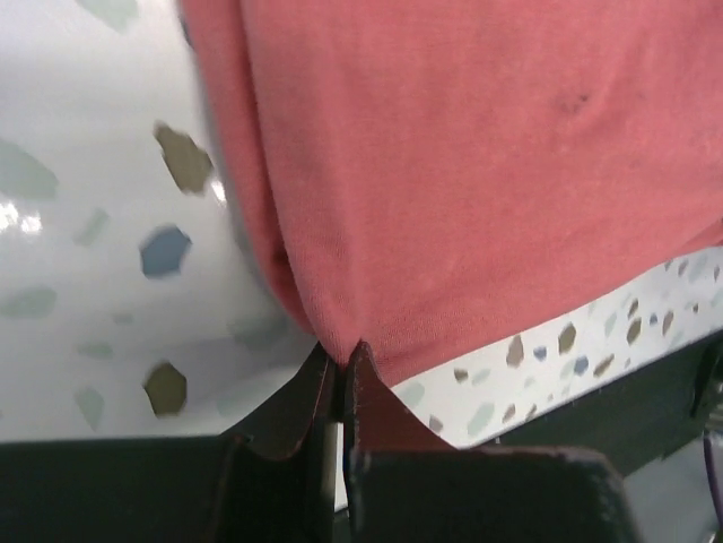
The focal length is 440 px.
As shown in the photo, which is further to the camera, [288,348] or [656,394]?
[656,394]

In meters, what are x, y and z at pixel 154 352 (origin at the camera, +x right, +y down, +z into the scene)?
(-0.064, 0.023, 0.130)

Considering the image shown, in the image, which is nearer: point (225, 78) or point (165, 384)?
point (225, 78)

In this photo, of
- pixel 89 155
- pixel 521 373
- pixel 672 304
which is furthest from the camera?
pixel 672 304

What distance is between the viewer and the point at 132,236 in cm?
11.5

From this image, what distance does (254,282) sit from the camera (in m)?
0.14

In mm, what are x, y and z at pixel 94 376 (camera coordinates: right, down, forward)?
(-78, 29, 124)

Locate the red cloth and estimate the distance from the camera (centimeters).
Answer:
(475, 170), 15.4 centimeters

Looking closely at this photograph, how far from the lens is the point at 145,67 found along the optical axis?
103 millimetres

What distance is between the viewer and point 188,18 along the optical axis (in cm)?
10.2

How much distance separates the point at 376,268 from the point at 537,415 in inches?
6.66

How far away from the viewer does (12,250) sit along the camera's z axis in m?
0.10

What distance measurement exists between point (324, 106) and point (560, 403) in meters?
0.23

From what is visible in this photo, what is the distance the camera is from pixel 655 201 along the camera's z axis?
0.20m

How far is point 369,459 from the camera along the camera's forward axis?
33mm

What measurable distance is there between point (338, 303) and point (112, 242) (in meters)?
0.06

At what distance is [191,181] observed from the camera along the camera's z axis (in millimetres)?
117

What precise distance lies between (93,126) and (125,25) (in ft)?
0.08
